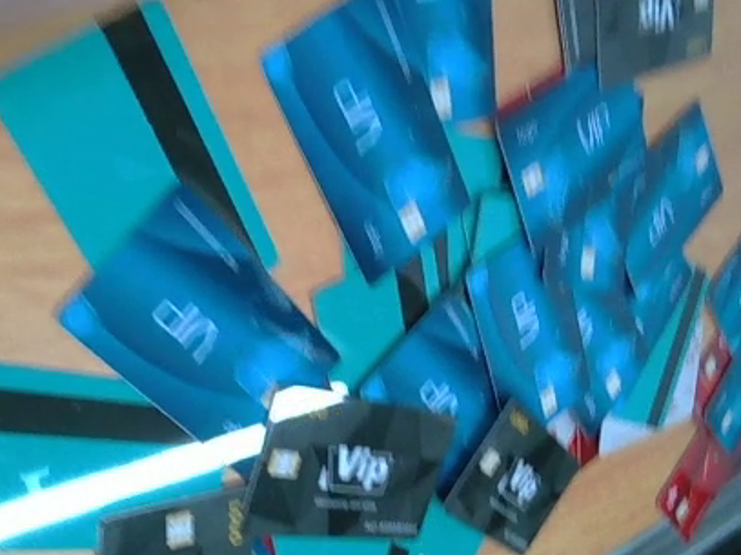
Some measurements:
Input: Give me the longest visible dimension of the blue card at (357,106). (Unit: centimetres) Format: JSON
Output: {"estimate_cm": 8.4}
